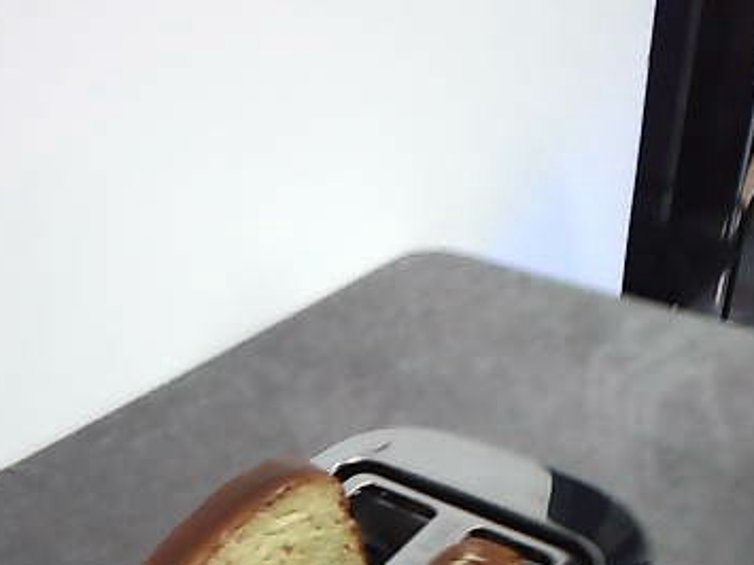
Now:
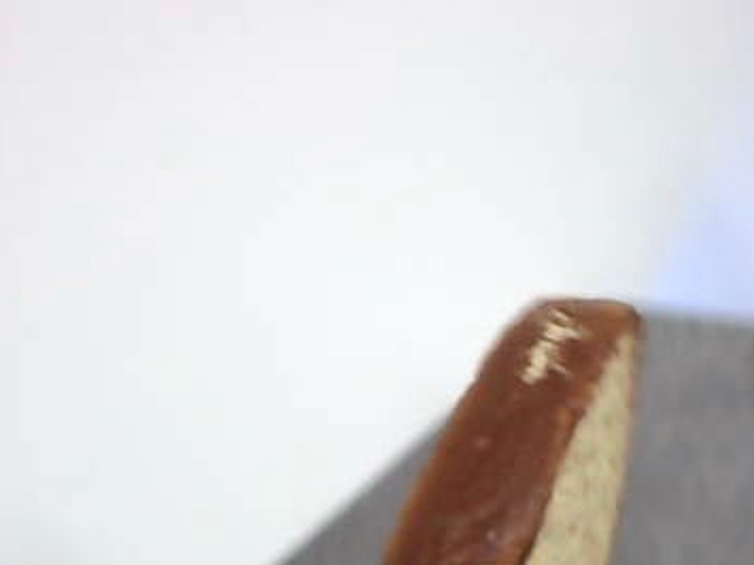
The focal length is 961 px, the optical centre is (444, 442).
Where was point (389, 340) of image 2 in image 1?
[235, 229]
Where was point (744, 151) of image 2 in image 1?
[592, 144]
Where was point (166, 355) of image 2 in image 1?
[1, 177]
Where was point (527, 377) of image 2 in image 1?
moved
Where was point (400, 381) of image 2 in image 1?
[239, 273]
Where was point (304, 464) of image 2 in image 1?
[129, 332]
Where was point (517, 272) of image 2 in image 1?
[369, 197]
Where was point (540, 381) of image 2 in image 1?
moved
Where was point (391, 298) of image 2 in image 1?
[243, 186]
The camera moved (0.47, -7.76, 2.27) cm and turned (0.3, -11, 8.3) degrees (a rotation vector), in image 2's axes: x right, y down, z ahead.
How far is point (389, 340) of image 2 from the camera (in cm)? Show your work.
Match in image 1: (235, 229)
Lens distortion: small
With the camera's turn undone = (235, 229) rotated by (-0.3, 11, -8.3) degrees = (395, 258)
Shift in y = 258 - 340 = -82 px
Pixels from centre = 258 - 442 = -184 px
Depth = (focal length × move down - pixels from centre × move ahead) / shift = (961 × (-7.76) - (-184) × 2.27) / (-82) = (-7457.36 - (-417.68)) / (-82) = -7039.68 / (-82) = 85.8 cm
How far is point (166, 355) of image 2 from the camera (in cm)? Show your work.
Match in image 1: (1, 177)
Lens distortion: small
With the camera's turn undone = (1, 177) rotated by (-0.3, 11, -8.3) degrees = (179, 250)
Shift in y = 250 - 355 = -105 px
Pixels from centre = 250 - 442 = -192 px
Depth = (focal length × move down - pixels from centre × move ahead) / shift = (961 × (-7.76) - (-192) × 2.27) / (-105) = (-7457.36 - (-435.84)) / (-105) = -7021.52 / (-105) = 66.9 cm
